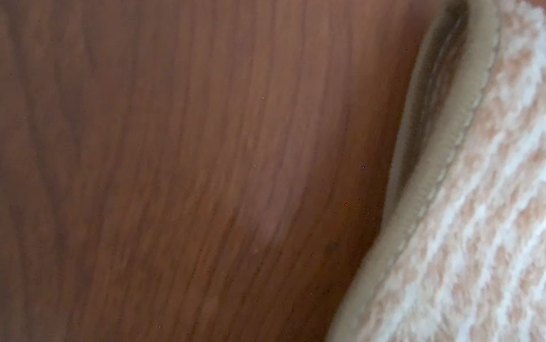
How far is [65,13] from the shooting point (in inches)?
3.35

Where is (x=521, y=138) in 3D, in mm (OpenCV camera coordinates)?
(70, -8, 100)

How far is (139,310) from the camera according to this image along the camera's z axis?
0.10 meters

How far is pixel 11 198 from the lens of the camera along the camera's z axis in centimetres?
9.0

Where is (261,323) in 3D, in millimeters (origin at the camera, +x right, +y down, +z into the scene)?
(-2, 37, 105)

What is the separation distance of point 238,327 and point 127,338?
26 millimetres

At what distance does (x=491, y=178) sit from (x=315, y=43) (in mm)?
59

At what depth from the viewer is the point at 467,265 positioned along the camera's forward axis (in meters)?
0.10

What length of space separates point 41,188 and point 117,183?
0.01m

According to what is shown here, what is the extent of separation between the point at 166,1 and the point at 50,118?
0.109 feet

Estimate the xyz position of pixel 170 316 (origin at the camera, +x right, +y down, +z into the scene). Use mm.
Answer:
(-24, 33, 101)

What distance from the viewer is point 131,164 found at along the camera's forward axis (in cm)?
9.3

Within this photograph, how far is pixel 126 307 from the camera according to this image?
0.323 feet

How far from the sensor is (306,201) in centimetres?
10.1

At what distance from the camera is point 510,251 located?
0.10m

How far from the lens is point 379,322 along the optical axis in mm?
104

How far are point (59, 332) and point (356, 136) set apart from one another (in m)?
0.08

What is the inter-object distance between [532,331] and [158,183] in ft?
0.36
